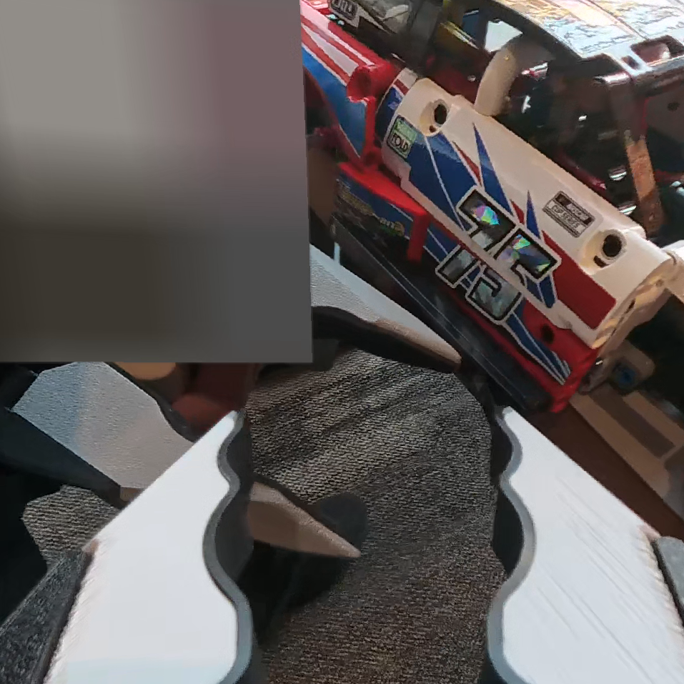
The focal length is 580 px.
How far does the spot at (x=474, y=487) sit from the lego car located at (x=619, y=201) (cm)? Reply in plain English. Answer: Straight-line distance, the lego car located at (x=619, y=201) to the spot at (x=474, y=487): 82.6 centimetres.
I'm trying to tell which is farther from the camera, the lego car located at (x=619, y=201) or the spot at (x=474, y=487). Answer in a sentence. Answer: Of the lego car located at (x=619, y=201) and the spot at (x=474, y=487), the camera is farther from the spot at (x=474, y=487).
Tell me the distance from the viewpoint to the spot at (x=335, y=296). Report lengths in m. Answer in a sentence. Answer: The distance from the camera to the spot at (x=335, y=296) is 0.164 metres.
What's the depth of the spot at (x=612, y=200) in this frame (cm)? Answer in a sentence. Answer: The spot at (x=612, y=200) is at a depth of 15.5 centimetres.
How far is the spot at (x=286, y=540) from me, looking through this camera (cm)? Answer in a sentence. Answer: The spot at (x=286, y=540) is at a depth of 14.1 centimetres.
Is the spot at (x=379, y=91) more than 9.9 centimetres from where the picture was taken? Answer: Yes.
